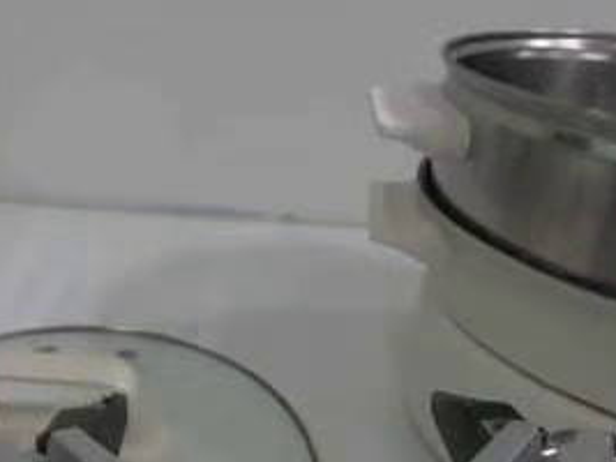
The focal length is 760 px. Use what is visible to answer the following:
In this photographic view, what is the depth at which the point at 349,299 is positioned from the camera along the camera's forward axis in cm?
62.1

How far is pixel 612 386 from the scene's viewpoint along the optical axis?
338 millimetres

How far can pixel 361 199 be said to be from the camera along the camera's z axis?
0.752 m

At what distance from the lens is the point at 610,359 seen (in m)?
0.333

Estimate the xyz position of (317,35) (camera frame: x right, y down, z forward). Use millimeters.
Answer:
(7, -176, 688)

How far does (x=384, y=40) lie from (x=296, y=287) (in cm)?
24.0

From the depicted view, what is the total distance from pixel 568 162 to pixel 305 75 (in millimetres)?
414

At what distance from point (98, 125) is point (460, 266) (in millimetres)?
445

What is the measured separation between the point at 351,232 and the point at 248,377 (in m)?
0.275

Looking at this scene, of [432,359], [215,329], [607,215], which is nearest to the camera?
[607,215]

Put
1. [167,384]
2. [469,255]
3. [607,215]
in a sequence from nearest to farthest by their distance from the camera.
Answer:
[607,215] → [469,255] → [167,384]

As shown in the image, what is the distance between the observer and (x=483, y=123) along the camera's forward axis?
14.02 inches

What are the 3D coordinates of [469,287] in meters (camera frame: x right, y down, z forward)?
(0.078, 0.028, 0.380)

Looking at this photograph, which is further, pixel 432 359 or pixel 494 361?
pixel 432 359

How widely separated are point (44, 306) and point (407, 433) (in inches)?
11.11

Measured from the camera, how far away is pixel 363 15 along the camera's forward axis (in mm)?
682

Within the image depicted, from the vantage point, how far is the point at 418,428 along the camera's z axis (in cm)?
46.3

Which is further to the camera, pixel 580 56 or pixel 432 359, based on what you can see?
pixel 580 56

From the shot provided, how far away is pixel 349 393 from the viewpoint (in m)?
0.497

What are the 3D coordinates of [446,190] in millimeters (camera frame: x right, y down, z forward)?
(70, -21, 398)

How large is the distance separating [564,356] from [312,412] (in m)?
0.179

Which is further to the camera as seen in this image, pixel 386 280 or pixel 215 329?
pixel 386 280

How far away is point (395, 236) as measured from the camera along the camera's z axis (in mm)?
421
